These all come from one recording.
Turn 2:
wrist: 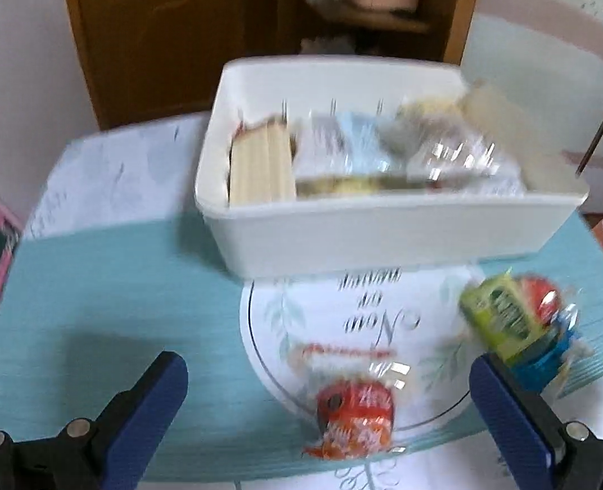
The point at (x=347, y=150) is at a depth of 29.8 centimetres.
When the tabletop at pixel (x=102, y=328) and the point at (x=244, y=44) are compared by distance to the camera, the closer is the tabletop at pixel (x=102, y=328).
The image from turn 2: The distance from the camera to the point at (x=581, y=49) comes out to 65.5 centimetres.
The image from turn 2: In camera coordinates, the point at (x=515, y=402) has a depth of 7.2 centimetres.
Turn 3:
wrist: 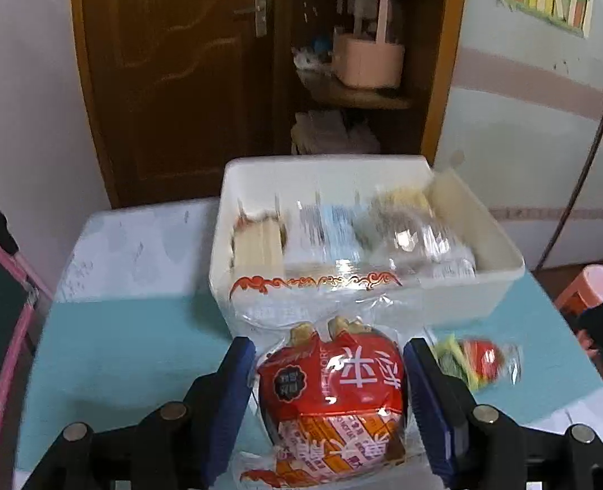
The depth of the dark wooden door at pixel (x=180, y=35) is 114.5 centimetres.
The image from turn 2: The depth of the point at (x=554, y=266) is 27.4 centimetres.
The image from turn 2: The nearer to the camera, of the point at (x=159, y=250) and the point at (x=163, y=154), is the point at (x=159, y=250).
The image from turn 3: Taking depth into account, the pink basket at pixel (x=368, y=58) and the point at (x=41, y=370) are 100.8 centimetres apart.
